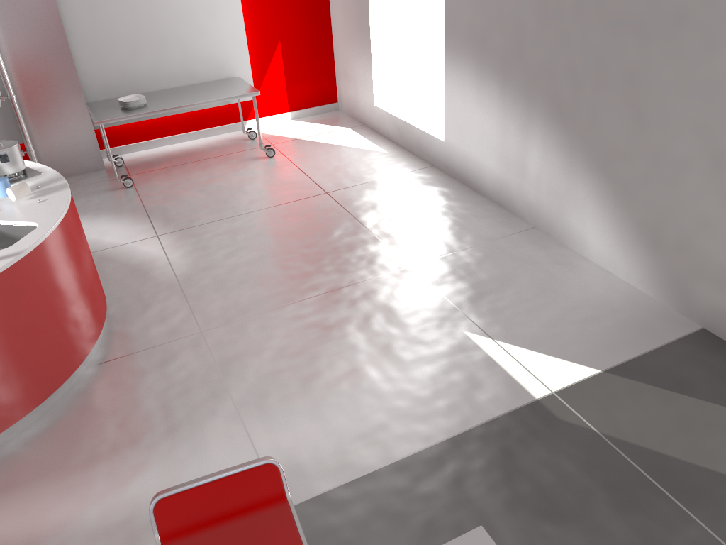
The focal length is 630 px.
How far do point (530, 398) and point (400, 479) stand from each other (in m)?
0.85

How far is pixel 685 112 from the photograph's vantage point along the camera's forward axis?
338 centimetres

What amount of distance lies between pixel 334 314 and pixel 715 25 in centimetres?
259

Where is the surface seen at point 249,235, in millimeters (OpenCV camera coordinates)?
(-908, -297, 5015)

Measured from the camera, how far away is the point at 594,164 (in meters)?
4.09

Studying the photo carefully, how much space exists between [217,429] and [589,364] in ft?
6.64

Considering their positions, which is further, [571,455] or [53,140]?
[53,140]

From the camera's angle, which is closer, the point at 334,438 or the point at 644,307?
the point at 334,438

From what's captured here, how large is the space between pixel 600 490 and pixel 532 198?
8.34 feet

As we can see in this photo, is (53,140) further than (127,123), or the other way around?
(127,123)

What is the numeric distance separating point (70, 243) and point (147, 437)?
1.19 metres

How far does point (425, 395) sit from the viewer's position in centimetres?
332

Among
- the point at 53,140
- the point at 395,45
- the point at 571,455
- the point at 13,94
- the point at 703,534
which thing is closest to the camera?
the point at 703,534

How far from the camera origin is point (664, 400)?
10.4ft

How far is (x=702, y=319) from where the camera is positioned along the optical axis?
3.65 meters

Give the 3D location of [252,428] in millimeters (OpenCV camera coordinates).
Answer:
(-560, 794, 3192)

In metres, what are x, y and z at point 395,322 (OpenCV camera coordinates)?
(0.20, 0.31, 3.89)

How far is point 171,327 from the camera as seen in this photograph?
13.1 feet

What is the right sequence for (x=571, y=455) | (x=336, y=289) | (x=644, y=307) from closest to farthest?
(x=571, y=455) → (x=644, y=307) → (x=336, y=289)

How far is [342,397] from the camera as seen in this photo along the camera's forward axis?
3.35m

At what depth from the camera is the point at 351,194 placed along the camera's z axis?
18.2ft

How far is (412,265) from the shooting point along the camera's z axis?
447 centimetres

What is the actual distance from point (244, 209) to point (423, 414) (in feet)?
9.46
